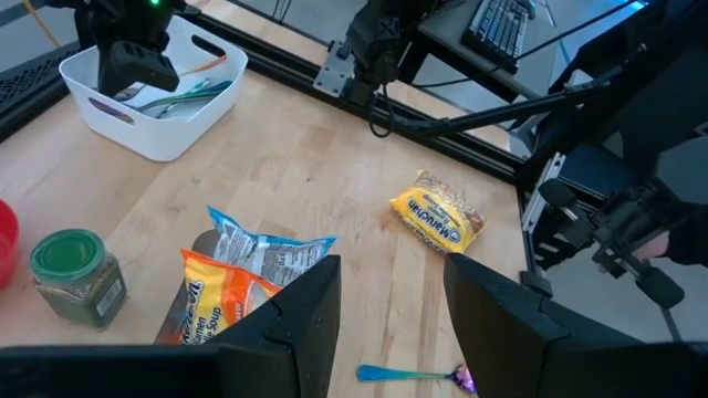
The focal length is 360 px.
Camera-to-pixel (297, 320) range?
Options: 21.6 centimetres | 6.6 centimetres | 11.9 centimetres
6.6 centimetres

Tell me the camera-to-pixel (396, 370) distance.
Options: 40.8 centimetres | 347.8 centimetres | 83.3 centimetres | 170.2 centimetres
40.8 centimetres

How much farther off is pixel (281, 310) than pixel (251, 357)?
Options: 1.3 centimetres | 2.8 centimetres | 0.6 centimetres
2.8 centimetres

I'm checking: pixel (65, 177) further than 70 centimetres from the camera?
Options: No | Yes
No

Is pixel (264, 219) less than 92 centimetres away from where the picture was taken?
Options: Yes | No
Yes

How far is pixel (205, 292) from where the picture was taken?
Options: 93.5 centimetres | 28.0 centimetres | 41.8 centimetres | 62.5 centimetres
28.0 centimetres

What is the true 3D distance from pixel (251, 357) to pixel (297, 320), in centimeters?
2.5 centimetres.

